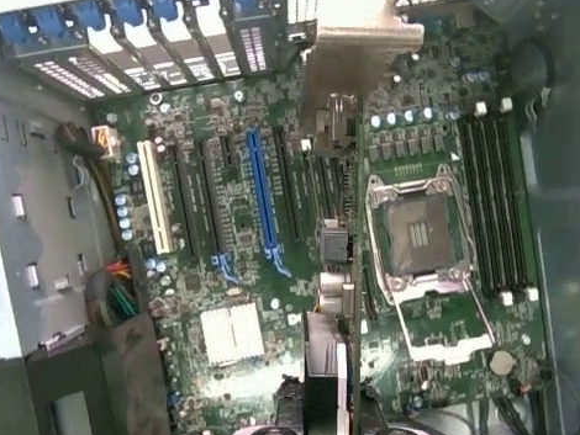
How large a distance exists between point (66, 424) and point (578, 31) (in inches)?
14.38

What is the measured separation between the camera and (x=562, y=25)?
30.6 centimetres

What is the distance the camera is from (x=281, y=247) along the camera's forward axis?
0.383 metres

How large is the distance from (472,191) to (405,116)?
0.079 m

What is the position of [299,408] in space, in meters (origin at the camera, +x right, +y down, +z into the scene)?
(0.002, 0.051, 0.125)

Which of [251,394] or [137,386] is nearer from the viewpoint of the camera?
[137,386]

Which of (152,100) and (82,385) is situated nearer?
(82,385)

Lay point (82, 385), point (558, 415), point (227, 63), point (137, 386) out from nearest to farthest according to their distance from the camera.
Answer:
1. point (82, 385)
2. point (137, 386)
3. point (227, 63)
4. point (558, 415)

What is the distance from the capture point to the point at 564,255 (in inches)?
13.48

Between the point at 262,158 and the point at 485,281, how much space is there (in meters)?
0.202

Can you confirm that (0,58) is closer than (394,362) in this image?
Yes

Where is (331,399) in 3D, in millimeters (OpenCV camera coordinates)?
(11, 48, 124)

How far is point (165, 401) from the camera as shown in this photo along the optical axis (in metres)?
0.360

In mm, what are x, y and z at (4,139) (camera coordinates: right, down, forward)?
(-153, -42, 266)

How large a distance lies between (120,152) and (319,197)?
159mm

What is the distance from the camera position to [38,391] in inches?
9.51

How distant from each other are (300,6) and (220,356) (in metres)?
0.260

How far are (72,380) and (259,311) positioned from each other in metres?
0.159

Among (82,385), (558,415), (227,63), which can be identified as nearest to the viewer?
(82,385)

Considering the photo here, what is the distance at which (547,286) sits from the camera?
373mm

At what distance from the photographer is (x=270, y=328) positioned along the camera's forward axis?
38.4 centimetres

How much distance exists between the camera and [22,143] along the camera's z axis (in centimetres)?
28.4

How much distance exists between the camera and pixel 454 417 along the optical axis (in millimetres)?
386
